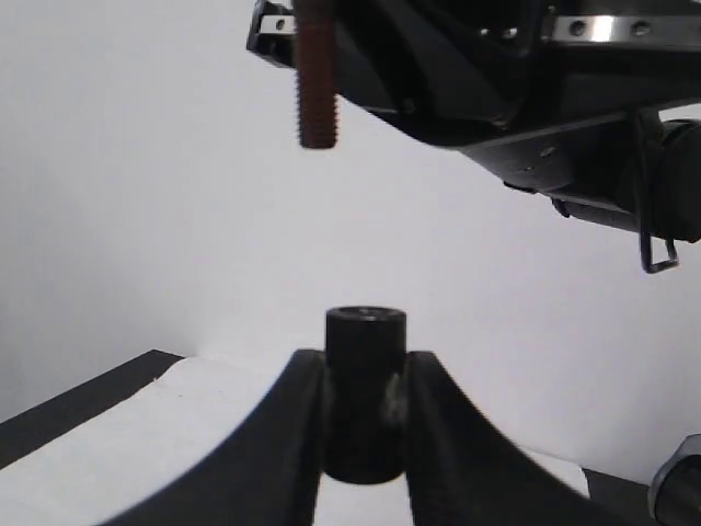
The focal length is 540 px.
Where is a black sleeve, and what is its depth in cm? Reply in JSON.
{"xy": [366, 332], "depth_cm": 10.3}
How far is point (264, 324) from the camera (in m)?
0.804
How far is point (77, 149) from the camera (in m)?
0.811
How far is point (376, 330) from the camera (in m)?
0.103
